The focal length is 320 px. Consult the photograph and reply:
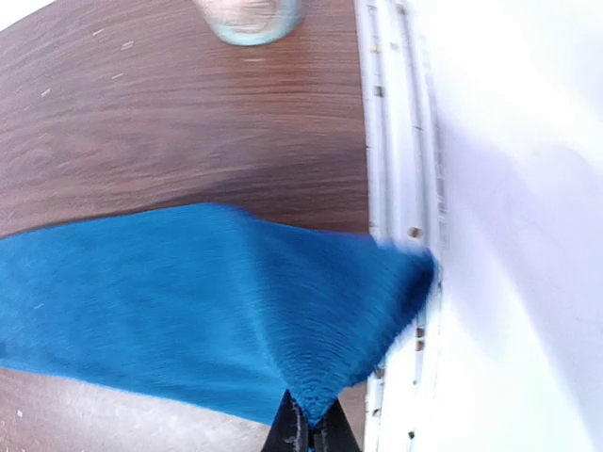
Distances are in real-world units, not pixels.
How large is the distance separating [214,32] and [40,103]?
8.28 inches

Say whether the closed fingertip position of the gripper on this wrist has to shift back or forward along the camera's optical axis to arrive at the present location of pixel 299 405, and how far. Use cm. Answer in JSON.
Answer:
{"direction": "back", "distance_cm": 1.8}

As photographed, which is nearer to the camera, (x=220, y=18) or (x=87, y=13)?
(x=220, y=18)

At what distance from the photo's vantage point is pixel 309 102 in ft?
0.739

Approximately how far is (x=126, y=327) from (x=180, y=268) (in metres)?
0.069

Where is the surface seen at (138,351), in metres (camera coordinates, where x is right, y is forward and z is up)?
(-0.130, 0.212, -0.099)

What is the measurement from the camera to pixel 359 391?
204 millimetres

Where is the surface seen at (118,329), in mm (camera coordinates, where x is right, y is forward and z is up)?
(-149, 214, -83)

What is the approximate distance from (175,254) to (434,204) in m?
0.191

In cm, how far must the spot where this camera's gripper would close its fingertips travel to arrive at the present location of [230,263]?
13.5

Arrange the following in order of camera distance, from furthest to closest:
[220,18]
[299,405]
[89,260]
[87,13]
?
[87,13] → [89,260] → [220,18] → [299,405]

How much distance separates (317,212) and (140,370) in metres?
0.185

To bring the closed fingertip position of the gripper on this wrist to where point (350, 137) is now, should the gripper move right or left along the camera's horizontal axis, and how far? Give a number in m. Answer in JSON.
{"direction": "right", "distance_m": 0.030}

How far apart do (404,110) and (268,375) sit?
0.218 m

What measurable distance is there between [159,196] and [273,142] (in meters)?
0.095

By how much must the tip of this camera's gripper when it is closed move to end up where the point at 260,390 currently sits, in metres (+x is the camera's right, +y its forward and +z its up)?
(-0.034, 0.114, -0.064)

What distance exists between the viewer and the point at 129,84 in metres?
0.237

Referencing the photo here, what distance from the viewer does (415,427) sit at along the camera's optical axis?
194mm

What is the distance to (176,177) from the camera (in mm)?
225

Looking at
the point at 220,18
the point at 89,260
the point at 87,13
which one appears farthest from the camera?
the point at 87,13

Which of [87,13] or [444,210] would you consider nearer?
[444,210]

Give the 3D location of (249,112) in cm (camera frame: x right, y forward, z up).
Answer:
(-4.3, 22.7, 8.3)

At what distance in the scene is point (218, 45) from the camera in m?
0.235

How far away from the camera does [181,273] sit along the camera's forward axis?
0.714 ft

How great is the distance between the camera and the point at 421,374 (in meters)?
0.200

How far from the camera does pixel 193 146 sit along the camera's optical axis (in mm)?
227

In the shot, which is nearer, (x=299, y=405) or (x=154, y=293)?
(x=299, y=405)
